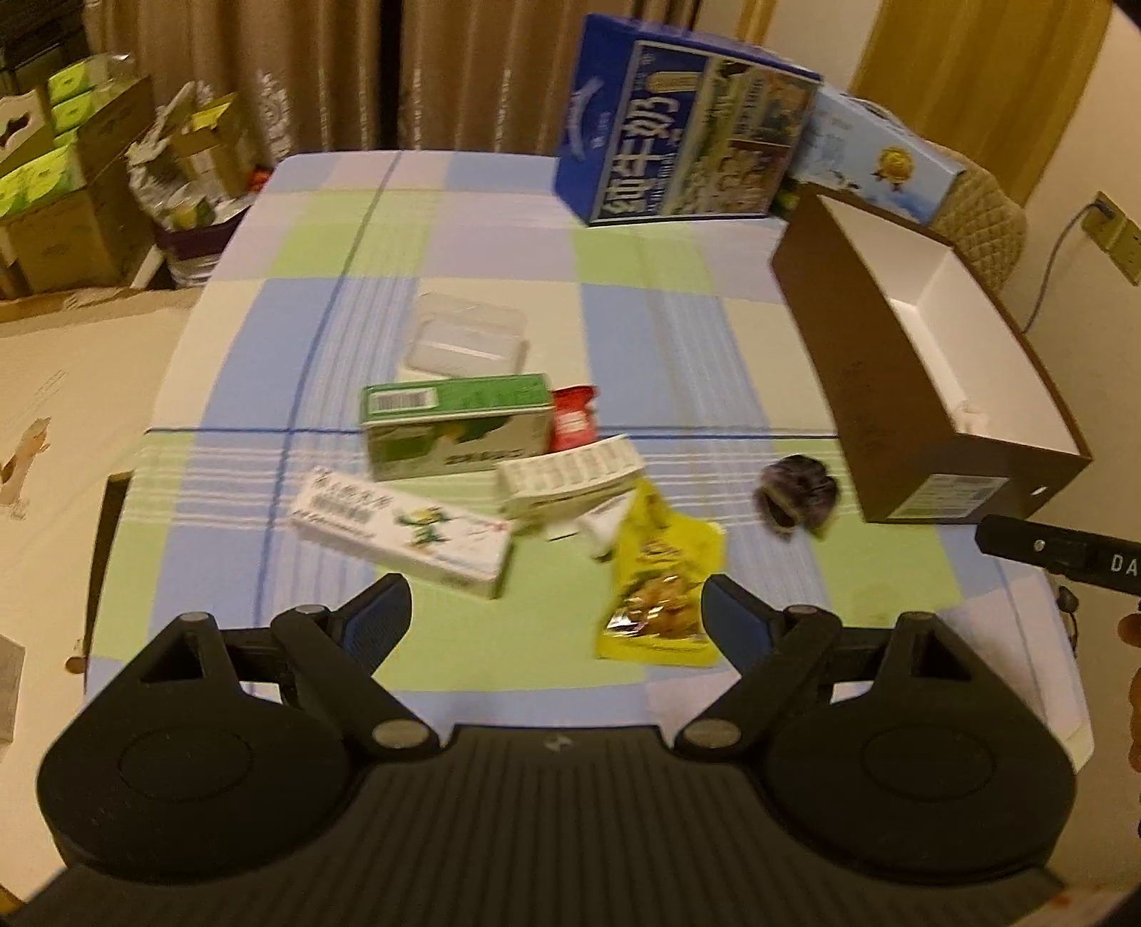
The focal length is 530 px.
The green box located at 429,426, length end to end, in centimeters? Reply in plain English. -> The longest measurement of the green box located at 429,426 is around 11.2 centimeters.
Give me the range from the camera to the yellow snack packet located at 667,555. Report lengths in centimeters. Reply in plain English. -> From the viewpoint of this photo, the yellow snack packet located at 667,555 is 31.1 centimeters away.
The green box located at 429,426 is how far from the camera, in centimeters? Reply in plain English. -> From the lens, the green box located at 429,426 is about 30.4 centimeters away.
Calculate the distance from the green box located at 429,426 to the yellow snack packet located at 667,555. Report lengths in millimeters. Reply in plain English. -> The 3D distance between the green box located at 429,426 and the yellow snack packet located at 667,555 comes to 160 millimeters.
